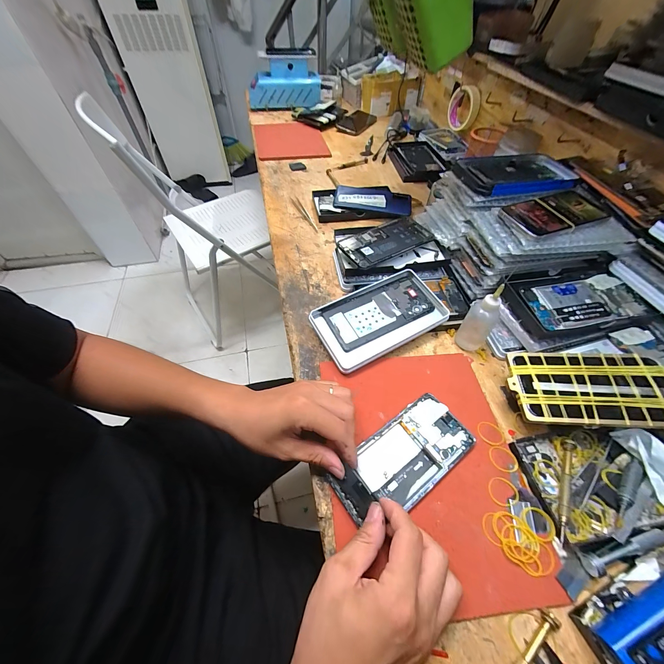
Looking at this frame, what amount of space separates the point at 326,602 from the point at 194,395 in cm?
21.6

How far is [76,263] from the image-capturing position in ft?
4.30

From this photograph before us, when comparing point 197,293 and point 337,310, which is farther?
point 197,293

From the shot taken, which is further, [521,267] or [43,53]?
[43,53]

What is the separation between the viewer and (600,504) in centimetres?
28.5

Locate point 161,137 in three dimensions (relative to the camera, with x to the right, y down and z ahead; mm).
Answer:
(-915, -1042, 1507)

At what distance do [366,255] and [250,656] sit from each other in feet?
1.72

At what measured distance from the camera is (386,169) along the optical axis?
0.74 m

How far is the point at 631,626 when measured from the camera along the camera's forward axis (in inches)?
8.35

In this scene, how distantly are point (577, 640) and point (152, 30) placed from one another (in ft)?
6.58

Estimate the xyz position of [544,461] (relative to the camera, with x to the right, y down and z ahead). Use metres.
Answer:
(0.234, 0.143, 0.310)

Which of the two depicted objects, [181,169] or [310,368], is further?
[181,169]

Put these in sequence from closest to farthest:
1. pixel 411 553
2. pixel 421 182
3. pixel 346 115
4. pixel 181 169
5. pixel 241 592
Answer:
pixel 411 553 < pixel 241 592 < pixel 421 182 < pixel 346 115 < pixel 181 169

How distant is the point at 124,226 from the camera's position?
1.21 meters

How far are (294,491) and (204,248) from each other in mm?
870

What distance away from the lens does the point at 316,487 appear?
0.29 meters

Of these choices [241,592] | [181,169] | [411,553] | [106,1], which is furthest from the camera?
[181,169]

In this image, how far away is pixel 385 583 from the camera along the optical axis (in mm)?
193

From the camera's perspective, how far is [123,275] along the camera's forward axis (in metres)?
1.37

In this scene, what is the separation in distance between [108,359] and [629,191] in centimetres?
73.4

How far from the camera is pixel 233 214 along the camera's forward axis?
108.0 centimetres

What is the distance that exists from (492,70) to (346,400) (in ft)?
2.41

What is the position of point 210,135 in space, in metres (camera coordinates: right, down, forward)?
(-0.691, -1.120, 1.606)
